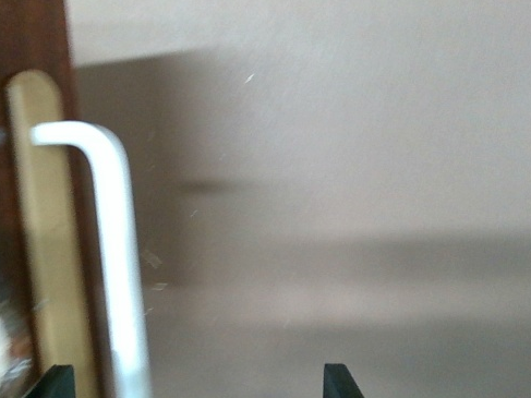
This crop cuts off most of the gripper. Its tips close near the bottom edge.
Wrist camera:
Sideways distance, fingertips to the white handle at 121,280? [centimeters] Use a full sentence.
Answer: To line the gripper up with the white handle at 121,280, it needs to move 3.2 centimeters left.
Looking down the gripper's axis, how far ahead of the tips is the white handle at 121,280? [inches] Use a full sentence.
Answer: The axial distance from the jaws to the white handle at 121,280 is 0.3 inches.
